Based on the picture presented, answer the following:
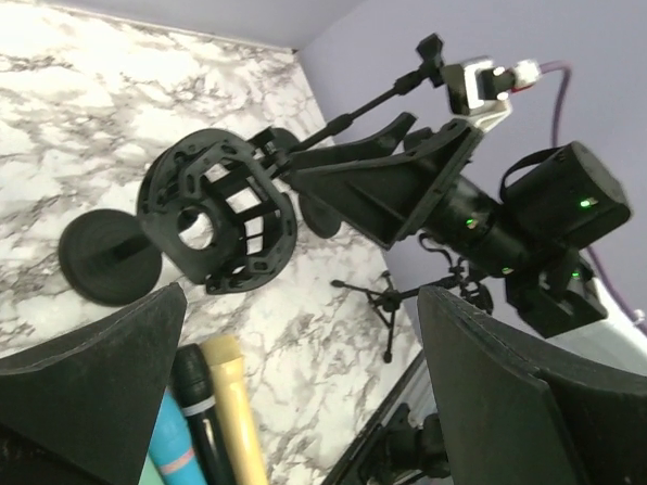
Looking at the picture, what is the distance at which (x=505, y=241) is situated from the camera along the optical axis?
34.4cm

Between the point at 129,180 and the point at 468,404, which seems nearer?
the point at 468,404

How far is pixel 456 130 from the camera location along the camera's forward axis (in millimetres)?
275

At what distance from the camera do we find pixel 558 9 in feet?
2.308

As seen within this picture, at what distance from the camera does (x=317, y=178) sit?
0.933ft

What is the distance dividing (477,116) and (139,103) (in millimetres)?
442

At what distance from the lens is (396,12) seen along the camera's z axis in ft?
2.745

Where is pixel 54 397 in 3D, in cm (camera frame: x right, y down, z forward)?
(-4.9, 2.8, 7.7)

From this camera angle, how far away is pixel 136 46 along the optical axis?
0.589 m

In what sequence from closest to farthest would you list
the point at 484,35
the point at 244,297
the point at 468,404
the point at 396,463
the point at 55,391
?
the point at 55,391, the point at 468,404, the point at 244,297, the point at 396,463, the point at 484,35

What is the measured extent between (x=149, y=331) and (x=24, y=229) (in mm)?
378

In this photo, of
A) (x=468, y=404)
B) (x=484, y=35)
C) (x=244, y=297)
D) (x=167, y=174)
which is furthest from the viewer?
(x=484, y=35)

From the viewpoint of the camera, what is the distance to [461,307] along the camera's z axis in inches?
4.57

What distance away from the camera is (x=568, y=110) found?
2.407 ft

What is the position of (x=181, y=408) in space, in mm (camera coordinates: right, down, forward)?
(-152, 178, 451)

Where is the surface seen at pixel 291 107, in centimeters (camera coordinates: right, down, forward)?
(-6.4, -26.7, 84.5)

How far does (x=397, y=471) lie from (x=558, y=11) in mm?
810

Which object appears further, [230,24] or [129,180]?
[230,24]

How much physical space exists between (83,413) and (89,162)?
47.0cm

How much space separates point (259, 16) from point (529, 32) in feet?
1.549

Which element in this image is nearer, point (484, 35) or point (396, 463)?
point (396, 463)

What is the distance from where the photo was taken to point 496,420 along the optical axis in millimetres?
84

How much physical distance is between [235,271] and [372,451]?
53.4 cm
